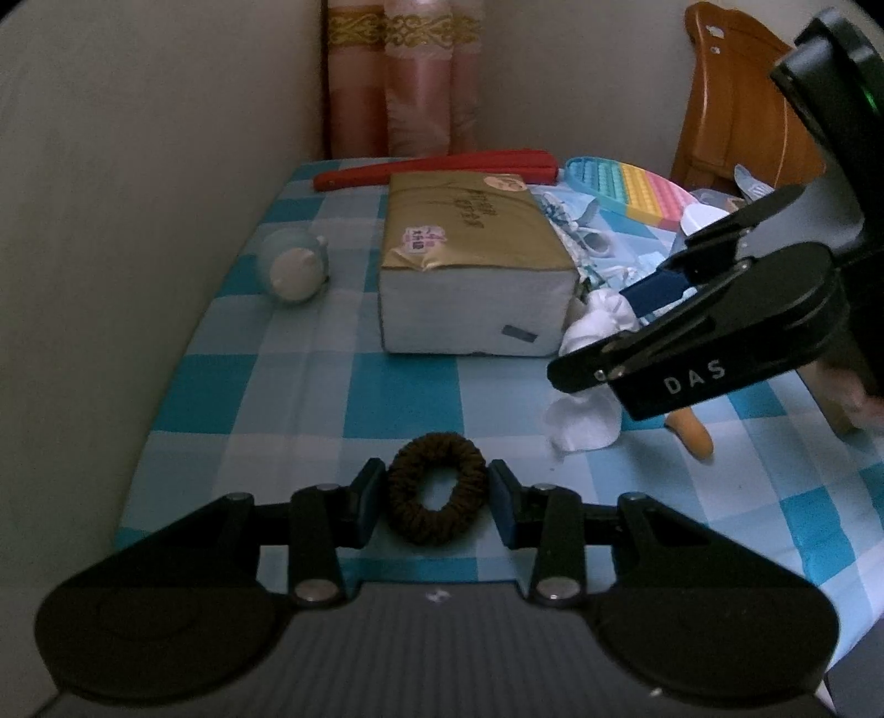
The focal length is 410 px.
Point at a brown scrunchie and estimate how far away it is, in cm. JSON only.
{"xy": [442, 528], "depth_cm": 14.0}
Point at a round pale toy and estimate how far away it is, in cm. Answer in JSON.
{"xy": [293, 265], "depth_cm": 22.2}
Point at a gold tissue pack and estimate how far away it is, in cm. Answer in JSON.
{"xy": [470, 260], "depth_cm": 18.2}
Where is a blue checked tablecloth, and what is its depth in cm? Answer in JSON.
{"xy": [310, 398], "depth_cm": 19.9}
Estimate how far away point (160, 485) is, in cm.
15.5
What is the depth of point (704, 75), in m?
0.727
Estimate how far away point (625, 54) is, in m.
0.822
